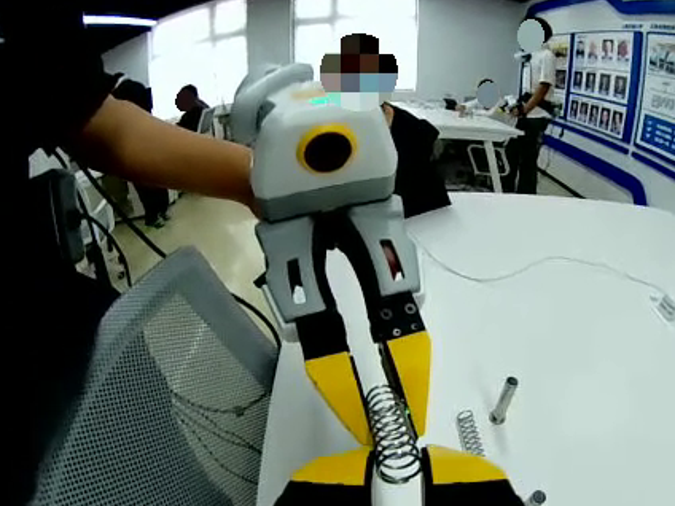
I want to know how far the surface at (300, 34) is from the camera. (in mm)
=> It's about 3892 mm away.
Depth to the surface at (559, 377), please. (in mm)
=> 292 mm from the camera.
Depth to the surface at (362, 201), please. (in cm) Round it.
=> Estimated at 19 cm.
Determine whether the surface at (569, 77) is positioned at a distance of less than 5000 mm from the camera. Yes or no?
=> yes
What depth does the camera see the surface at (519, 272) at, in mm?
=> The surface at (519, 272) sits about 480 mm away.
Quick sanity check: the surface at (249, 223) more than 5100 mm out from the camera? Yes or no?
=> no
